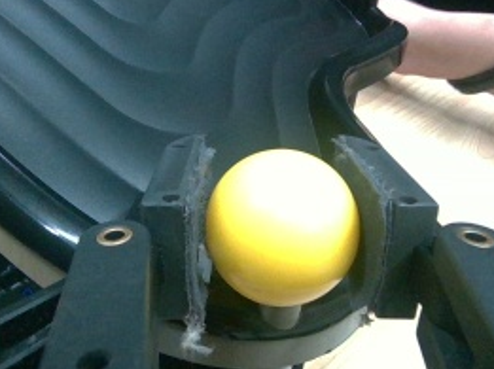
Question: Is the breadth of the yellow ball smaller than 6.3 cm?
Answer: Yep.

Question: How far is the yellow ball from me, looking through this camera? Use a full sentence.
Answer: The yellow ball is at a depth of 8.0 cm.

